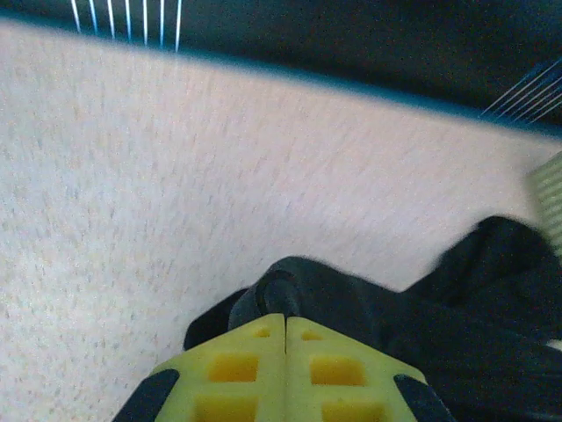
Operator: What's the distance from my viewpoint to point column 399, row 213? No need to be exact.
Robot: Around 42 centimeters.
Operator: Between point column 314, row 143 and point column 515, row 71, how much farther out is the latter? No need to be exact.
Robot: Approximately 8 centimeters.
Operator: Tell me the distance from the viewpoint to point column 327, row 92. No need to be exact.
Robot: Roughly 47 centimeters.
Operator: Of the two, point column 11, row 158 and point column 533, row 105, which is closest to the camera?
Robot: Point column 11, row 158, it seems.
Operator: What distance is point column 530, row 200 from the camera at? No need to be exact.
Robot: Looks like 51 centimeters.
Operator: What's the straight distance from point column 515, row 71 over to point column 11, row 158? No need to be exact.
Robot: Just about 64 centimeters.
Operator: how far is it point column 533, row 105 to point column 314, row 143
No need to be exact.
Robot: Close to 42 centimeters.
